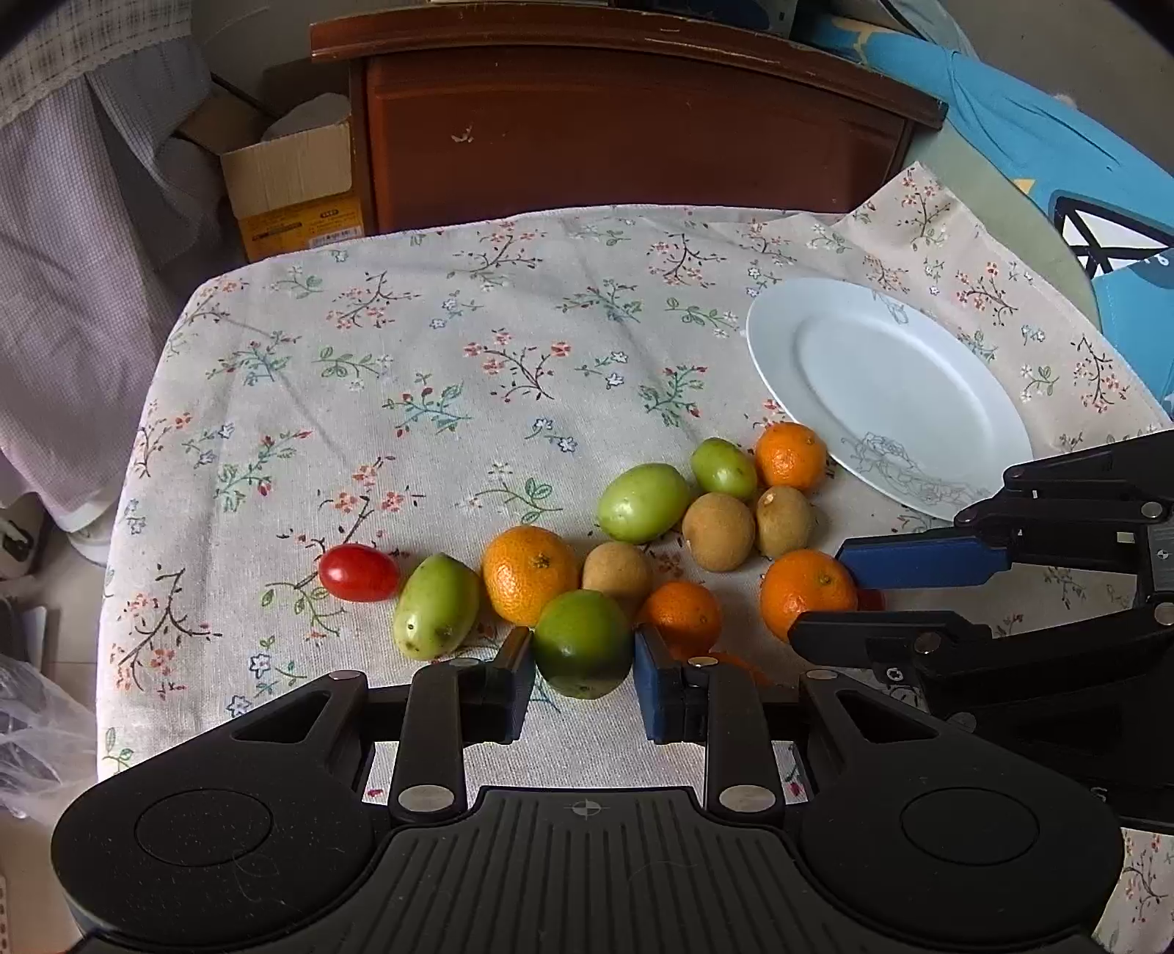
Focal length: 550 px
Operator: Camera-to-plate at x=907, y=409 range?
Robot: 28.2 cm.
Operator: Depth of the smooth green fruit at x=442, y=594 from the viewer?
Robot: 16.8 cm.
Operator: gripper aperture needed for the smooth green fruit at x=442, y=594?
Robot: 2.5 cm.
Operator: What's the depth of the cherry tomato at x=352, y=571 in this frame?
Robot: 17.5 cm.
